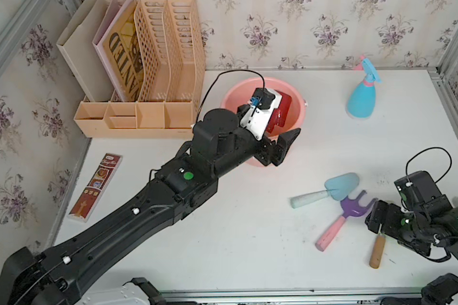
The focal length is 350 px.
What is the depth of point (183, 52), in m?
1.207
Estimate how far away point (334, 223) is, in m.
0.880
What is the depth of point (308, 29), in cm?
116.3
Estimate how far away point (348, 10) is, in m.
1.113
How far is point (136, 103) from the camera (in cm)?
101.4
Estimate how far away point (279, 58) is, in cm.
123.3
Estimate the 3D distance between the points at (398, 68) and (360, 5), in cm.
31.3
